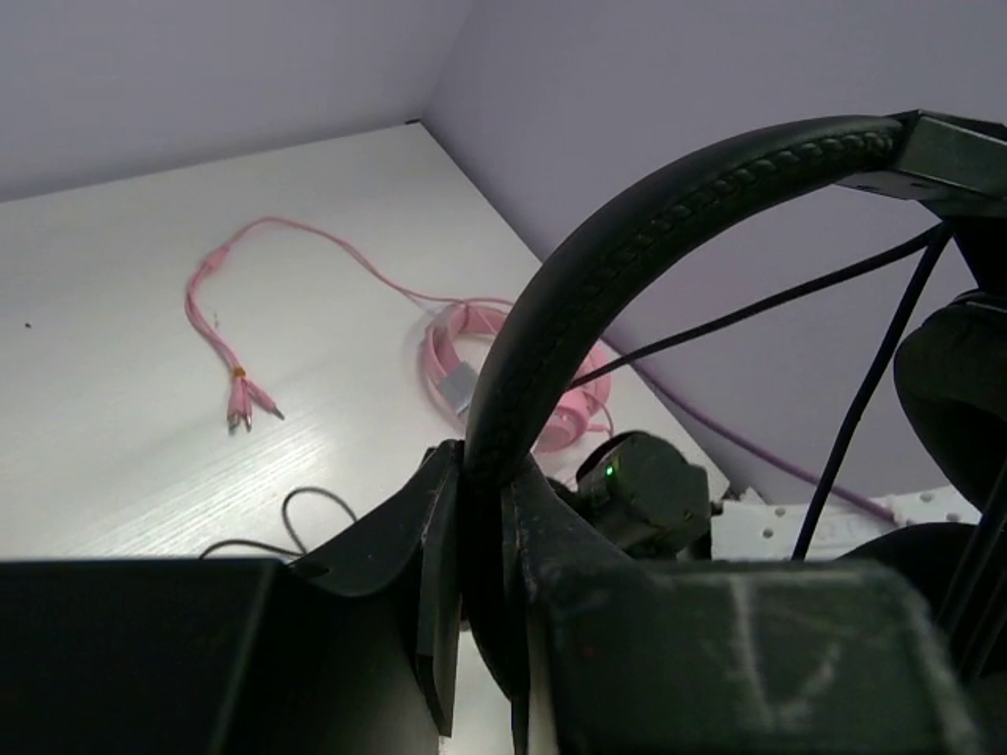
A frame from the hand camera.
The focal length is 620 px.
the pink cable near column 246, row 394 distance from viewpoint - 58 centimeters
